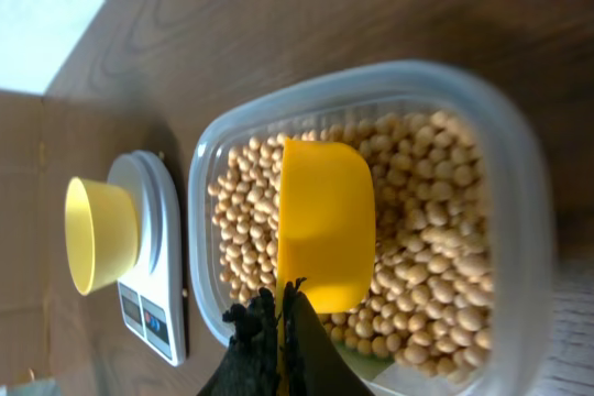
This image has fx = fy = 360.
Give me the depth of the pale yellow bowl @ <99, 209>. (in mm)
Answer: approximately 330 millimeters
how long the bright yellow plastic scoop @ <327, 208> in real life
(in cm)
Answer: approximately 5.8 centimeters
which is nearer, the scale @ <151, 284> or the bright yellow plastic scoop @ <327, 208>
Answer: the bright yellow plastic scoop
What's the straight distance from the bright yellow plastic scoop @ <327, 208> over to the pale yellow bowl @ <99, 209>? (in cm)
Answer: approximately 27.8 centimeters
